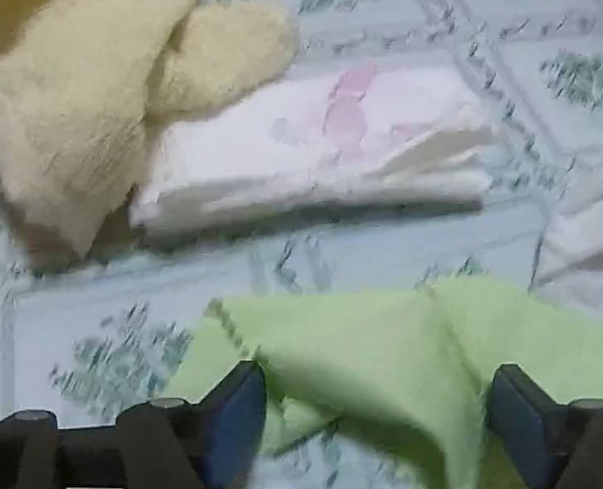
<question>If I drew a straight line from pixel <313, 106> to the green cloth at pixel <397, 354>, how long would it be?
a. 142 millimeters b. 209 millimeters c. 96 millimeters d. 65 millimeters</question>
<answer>c</answer>
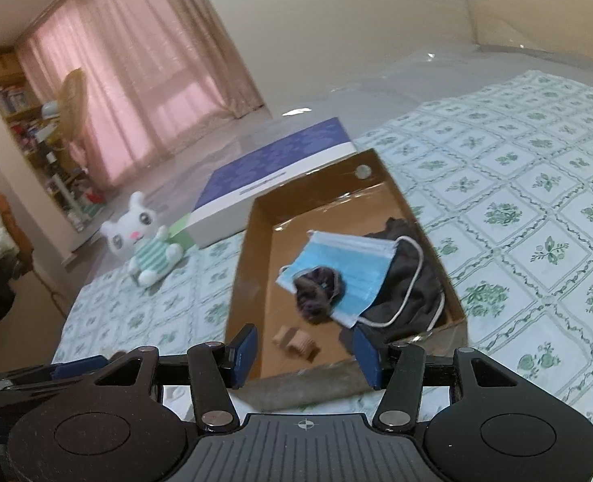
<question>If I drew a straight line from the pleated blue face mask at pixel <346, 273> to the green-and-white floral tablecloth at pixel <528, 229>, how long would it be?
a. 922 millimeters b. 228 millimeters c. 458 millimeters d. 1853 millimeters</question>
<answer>b</answer>
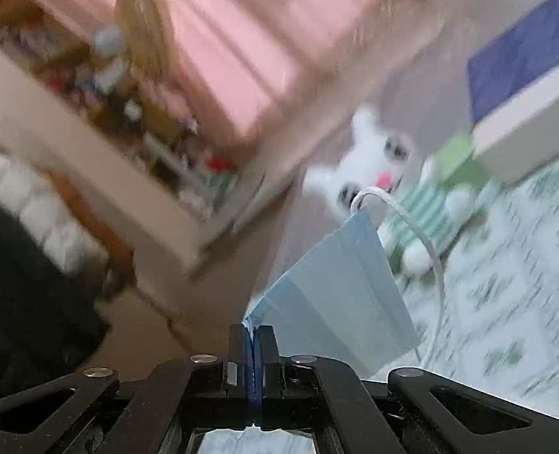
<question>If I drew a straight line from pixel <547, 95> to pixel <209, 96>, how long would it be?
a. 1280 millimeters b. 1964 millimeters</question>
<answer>b</answer>
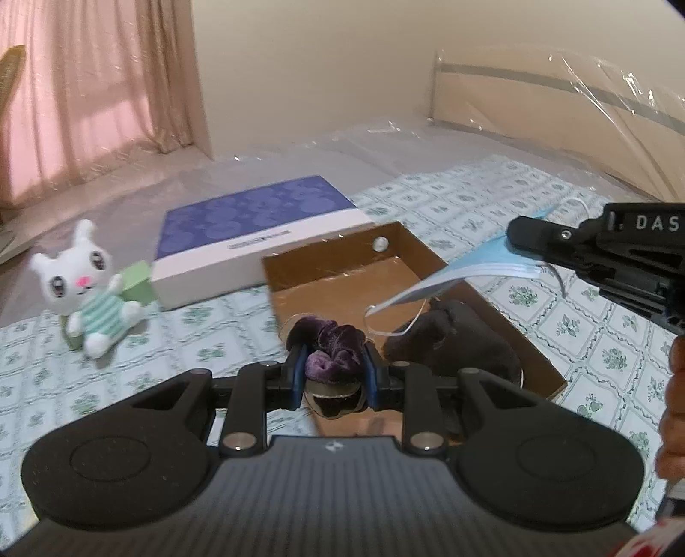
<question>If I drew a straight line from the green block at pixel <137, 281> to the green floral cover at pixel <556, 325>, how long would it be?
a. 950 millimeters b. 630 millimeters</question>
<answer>b</answer>
